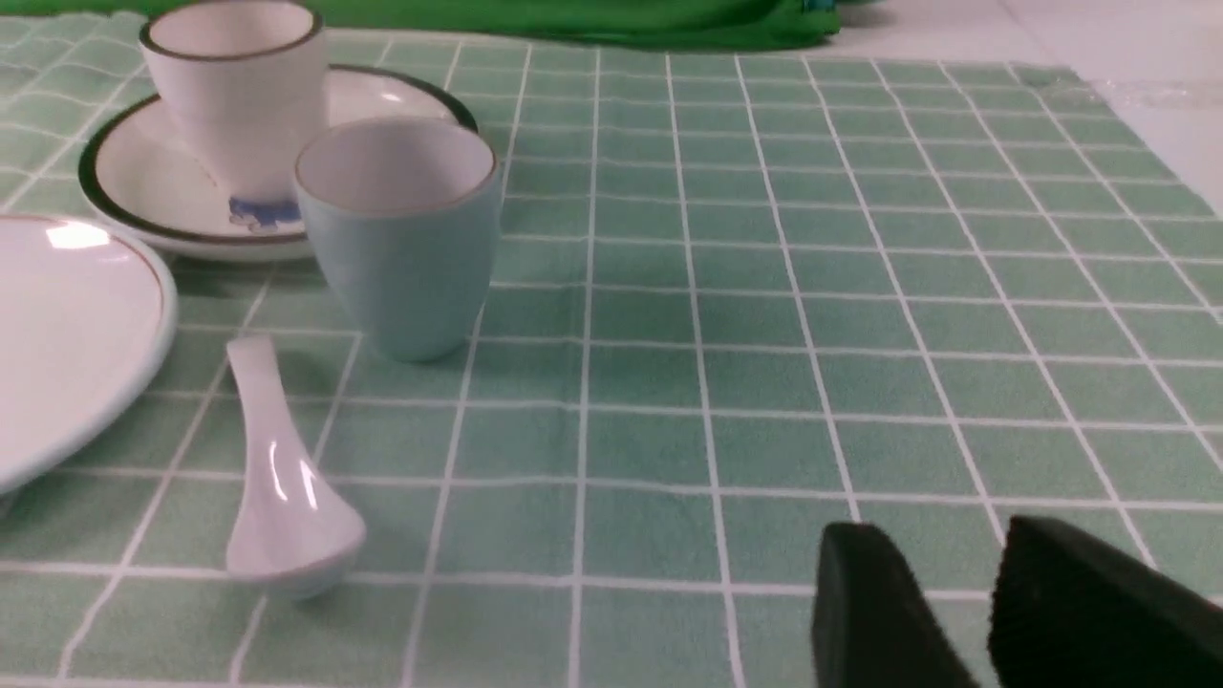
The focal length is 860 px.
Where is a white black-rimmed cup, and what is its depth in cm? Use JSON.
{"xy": [261, 118], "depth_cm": 38.6}
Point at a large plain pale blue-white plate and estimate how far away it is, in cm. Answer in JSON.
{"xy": [87, 283], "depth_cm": 36.1}
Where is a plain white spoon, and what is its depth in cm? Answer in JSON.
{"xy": [299, 528], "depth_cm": 27.3}
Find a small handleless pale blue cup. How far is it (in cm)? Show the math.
Location: (396, 175)
Endpoints: (398, 117), (398, 359)
Size in pixels = 359 − 117 = 242 px
Actual size ≈ 9.7 cm
Depth = focal length × actual size / size in pixels = 860 × 9.7 / 242 = 34.5 cm
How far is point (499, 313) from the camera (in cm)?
38.2
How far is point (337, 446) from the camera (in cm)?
32.0
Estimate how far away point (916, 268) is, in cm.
42.1
